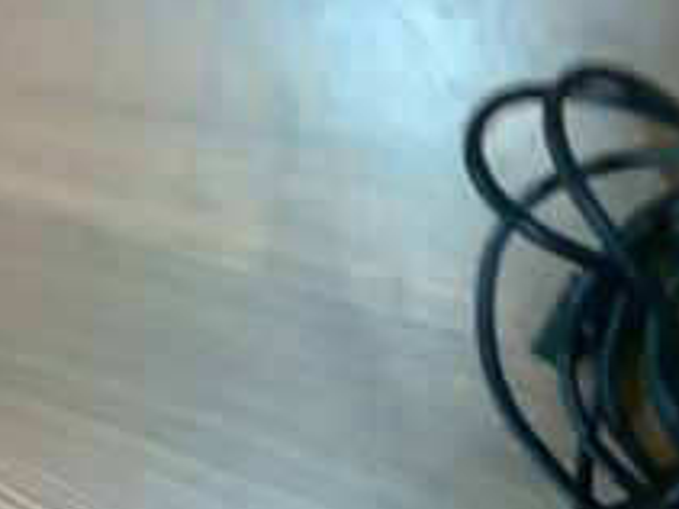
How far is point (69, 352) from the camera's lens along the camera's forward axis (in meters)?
0.467

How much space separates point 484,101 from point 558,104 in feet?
0.113

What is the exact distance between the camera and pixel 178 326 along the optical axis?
42.7 centimetres

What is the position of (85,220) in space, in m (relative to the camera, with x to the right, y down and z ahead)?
(-0.110, -0.015, 0.459)

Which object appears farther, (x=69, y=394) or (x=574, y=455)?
(x=69, y=394)

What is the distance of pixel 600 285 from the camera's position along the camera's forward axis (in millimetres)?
304

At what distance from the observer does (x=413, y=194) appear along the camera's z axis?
1.175 ft

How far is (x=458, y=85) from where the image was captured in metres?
0.347

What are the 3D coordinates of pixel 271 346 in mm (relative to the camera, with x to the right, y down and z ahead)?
(-25, 35, 398)

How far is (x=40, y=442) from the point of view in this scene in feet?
1.579

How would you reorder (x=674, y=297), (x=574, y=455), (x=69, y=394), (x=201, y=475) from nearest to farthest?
(x=674, y=297), (x=574, y=455), (x=201, y=475), (x=69, y=394)

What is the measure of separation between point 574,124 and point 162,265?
0.187m

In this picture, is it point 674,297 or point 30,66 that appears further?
point 30,66

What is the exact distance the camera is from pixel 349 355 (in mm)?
376

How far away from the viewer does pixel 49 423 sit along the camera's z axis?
47.6cm

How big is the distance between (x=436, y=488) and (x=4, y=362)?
23.6 centimetres

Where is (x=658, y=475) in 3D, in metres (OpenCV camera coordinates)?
(0.093, 0.064, 0.298)

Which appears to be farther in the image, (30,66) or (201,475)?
(30,66)

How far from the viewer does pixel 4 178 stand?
49.1cm

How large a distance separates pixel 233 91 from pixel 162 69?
0.132 ft

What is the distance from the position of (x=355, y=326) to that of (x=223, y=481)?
0.091 metres

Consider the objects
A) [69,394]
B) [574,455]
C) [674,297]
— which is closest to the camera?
[674,297]

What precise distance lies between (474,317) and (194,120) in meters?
0.146
